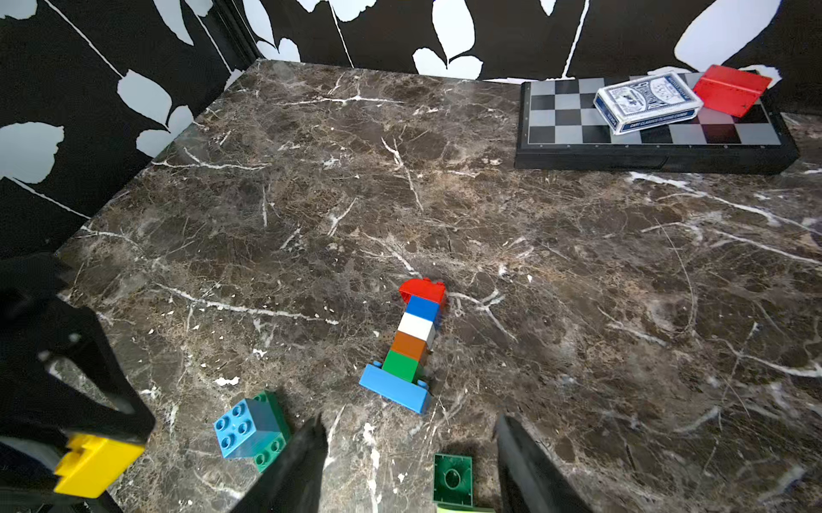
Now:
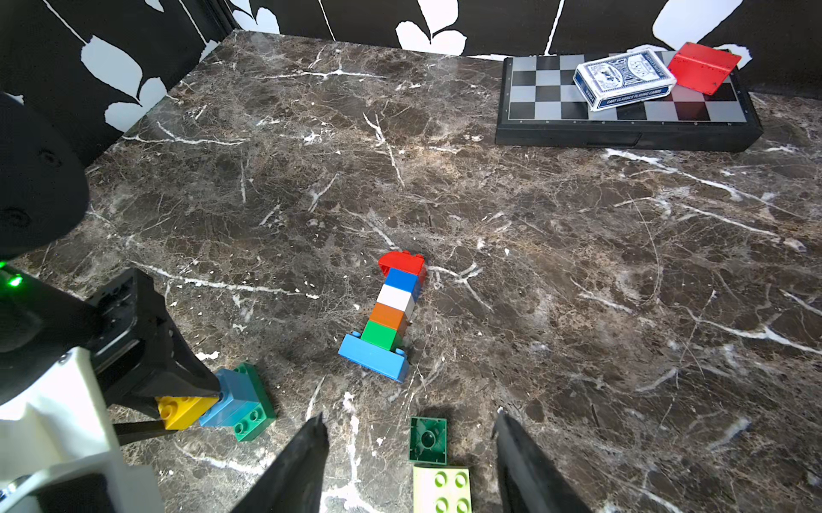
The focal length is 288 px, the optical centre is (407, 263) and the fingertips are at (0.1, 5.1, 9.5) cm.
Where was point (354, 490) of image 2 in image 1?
out of view
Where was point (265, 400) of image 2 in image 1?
[285, 430]
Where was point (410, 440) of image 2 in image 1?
[434, 479]
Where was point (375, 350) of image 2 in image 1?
[397, 382]
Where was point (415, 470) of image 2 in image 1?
[439, 511]
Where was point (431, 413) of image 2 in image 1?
[454, 449]
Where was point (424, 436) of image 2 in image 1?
[448, 475]
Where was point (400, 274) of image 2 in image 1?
[421, 302]
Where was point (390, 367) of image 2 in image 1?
[412, 400]
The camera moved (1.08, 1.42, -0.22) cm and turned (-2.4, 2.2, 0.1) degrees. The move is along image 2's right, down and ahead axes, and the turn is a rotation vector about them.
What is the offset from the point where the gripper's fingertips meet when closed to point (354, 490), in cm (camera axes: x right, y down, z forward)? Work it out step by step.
Match in image 1: out of view, so can't triangulate
Depth by eye ≈ 25.6 cm
Right of the camera ≈ -4.7 cm
Down from the camera ≈ 18.9 cm
From the fingertips = (right, down, depth) - fingertips = (-4.7, 18.9, 25.6) - (0.1, 5.1, 9.5) = (-4.8, 13.8, 16.1) cm
Between the fingers? no
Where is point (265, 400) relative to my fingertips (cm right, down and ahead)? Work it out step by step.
Match in image 1: (285, 430)
Lens distortion: small, but non-square pixels can throw off triangulation
Depth by eye ≈ 29.0 cm
Right of the camera ≈ -14.3 cm
Down from the camera ≈ 12.9 cm
From the fingertips = (right, down, depth) - fingertips = (-14.3, 12.9, 29.0) - (0.1, 5.1, 9.5) = (-14.4, 7.8, 19.5) cm
Between the fingers? no
